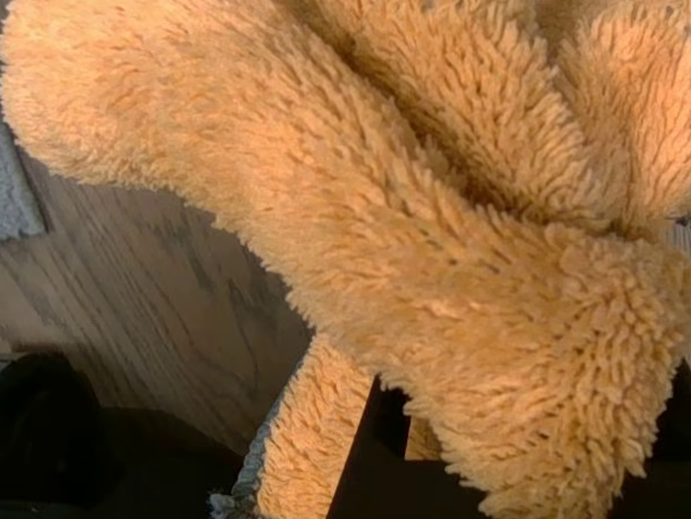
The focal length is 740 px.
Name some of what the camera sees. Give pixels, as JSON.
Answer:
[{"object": "cloth", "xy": [430, 163]}]

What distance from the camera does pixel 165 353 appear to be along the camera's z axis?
541 millimetres

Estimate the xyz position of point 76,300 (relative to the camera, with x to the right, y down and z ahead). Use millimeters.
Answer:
(-182, 27, 532)

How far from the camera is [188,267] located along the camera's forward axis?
506 mm

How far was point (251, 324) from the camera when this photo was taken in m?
0.519

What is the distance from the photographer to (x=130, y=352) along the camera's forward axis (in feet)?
1.786

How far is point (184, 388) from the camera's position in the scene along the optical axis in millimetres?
552

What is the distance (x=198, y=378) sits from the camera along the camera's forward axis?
0.546 m

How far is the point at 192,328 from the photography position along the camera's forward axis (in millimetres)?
527

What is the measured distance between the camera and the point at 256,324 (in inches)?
20.40

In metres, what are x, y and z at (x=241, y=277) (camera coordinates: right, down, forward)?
(-0.068, 0.011, 0.502)
